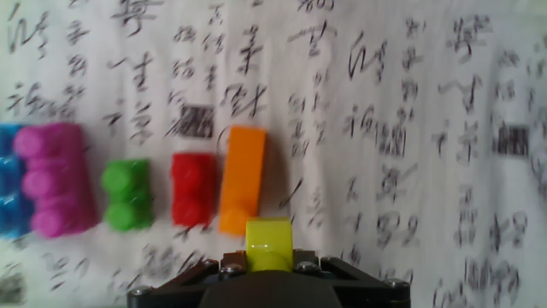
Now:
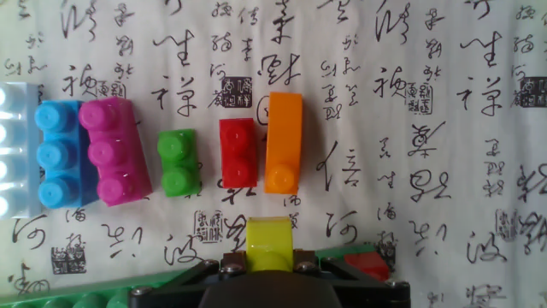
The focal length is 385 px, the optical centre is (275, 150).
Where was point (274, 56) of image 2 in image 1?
[240, 87]
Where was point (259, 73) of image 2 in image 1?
[222, 103]
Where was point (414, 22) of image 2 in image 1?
[391, 61]
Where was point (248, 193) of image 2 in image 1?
[203, 230]
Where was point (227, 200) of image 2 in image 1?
[180, 235]
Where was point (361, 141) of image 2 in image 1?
[328, 180]
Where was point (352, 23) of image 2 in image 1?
[324, 58]
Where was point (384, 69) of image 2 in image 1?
[355, 108]
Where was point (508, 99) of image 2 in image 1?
[485, 146]
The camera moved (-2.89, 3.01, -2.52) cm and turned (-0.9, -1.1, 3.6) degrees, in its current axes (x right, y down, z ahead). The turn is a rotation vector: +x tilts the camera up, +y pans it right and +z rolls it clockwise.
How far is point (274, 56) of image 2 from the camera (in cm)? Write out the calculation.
Same point in image 1: (240, 87)
Lens distortion: small
With the camera's turn undone = (240, 87) rotated by (0.9, 1.1, -3.6) degrees = (243, 83)
Disparity in x = 243 − 274 = -31 px
Pixels from centre = 243 − 275 = -32 px
Depth = (focal length × move right − pixels from centre × move ahead) ÷ disparity = (385 × (-2.89) − (-32) × (-2.52)) ÷ (-31) = (-1112.65 − 80.64) ÷ (-31) = -1193.29 ÷ (-31) = 38.5 cm
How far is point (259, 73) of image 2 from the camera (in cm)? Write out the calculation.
Same point in image 1: (222, 103)
Lens distortion: small
With the camera's turn undone = (222, 103) rotated by (0.9, 1.1, -3.6) degrees = (226, 100)
Disparity in x = 226 − 259 = -33 px
Pixels from centre = 226 − 275 = -49 px
Depth = (focal length × move right − pixels from centre × move ahead) ÷ disparity = (385 × (-2.89) − (-49) × (-2.52)) ÷ (-33) = (-1112.65 − 123.48) ÷ (-33) = -1236.13 ÷ (-33) = 37.5 cm
